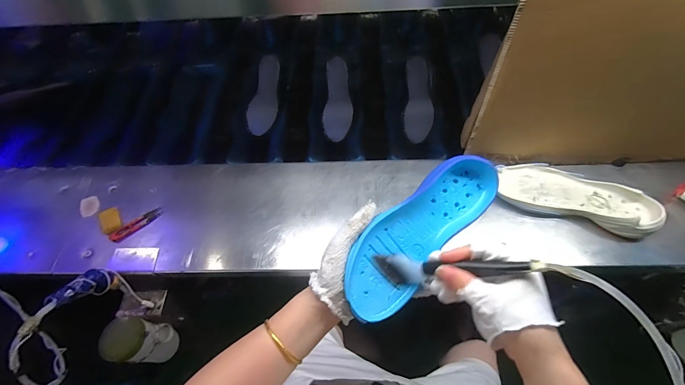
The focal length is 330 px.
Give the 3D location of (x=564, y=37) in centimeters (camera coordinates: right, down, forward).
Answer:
(30.3, -21.2, 45.0)

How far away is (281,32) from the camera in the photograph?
999 mm

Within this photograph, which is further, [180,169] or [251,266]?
[180,169]

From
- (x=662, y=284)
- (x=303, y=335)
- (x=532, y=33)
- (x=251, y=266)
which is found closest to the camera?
(x=303, y=335)

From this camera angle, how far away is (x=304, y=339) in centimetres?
36.1

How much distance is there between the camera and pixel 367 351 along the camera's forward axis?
96.6cm

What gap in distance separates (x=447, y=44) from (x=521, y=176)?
1.682ft

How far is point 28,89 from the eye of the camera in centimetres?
87.8

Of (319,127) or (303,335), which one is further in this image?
(319,127)

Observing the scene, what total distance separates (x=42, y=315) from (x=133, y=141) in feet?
1.662

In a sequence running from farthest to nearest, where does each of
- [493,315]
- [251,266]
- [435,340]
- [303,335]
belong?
[435,340] > [251,266] > [303,335] > [493,315]

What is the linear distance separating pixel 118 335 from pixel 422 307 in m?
0.759

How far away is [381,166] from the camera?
0.701m

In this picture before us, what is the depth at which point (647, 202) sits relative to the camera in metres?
0.585

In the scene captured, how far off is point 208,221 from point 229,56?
0.540 metres

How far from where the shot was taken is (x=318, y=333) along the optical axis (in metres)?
0.368

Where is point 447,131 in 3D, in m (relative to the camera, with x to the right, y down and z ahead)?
(0.251, -0.146, 0.787)

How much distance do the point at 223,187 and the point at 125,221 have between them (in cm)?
19.8

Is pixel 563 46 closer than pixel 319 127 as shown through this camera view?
Yes

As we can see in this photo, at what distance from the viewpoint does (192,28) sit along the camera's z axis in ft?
3.261

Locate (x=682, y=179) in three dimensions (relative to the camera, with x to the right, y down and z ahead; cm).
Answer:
(68.3, -2.6, 66.0)

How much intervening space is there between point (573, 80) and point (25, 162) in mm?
1229

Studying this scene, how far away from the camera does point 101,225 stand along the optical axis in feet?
2.094
